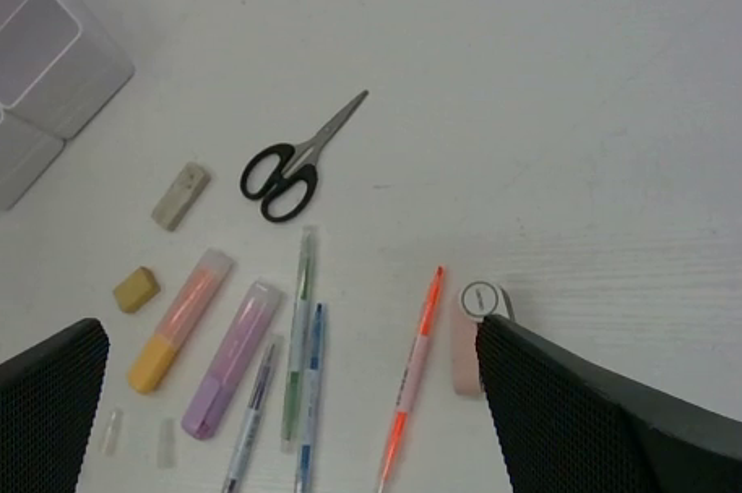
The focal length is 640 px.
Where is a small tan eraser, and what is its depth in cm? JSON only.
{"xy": [138, 287], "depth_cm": 49.1}
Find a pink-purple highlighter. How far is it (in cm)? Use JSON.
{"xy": [207, 409], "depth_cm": 43.8}
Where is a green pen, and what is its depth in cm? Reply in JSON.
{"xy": [307, 253], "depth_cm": 44.7}
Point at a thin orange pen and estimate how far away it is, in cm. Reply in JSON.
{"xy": [419, 352], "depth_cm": 39.4}
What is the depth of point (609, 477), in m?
0.087
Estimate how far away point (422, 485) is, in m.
0.382
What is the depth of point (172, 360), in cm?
47.5
